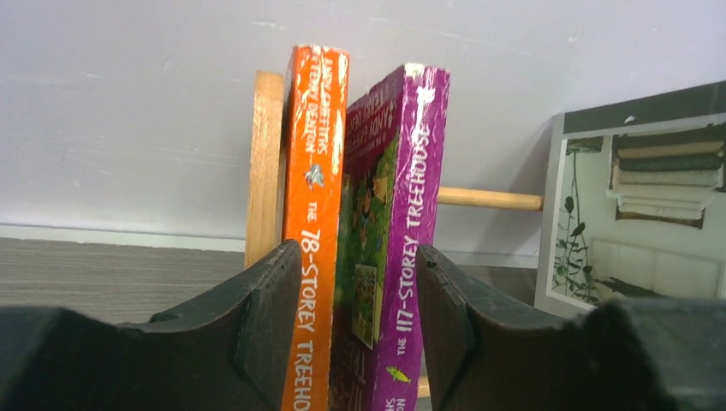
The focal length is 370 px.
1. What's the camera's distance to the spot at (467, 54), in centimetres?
27.9 cm.
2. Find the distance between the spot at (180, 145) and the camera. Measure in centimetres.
30.8 cm.
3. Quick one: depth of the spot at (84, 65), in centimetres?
25.3 cm.
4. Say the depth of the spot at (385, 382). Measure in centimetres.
16.4 cm.
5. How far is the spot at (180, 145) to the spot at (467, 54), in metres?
0.243 m.
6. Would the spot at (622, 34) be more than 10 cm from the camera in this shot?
Yes.
